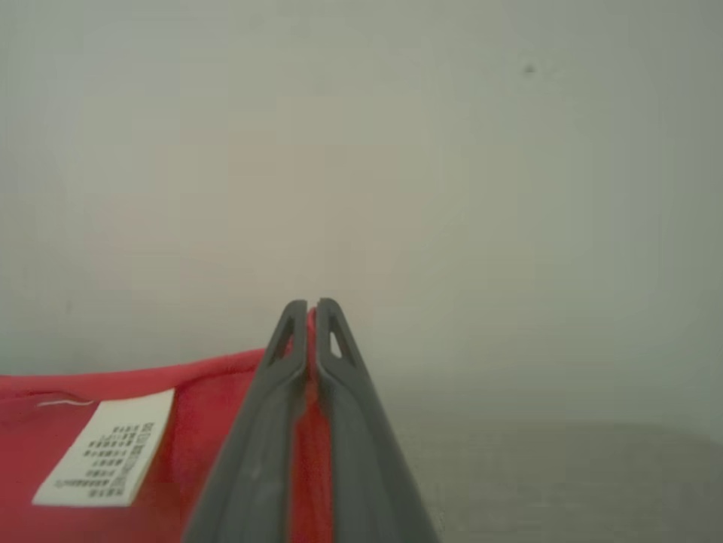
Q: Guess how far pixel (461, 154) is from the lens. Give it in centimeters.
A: About 28.3 centimeters
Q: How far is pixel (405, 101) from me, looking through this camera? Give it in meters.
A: About 0.255 meters
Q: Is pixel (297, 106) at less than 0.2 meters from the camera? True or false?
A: False
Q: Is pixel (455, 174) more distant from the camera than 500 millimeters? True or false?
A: False
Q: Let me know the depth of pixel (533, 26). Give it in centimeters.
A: About 24.2 centimeters
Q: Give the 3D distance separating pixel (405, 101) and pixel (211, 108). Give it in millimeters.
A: About 133 millimeters
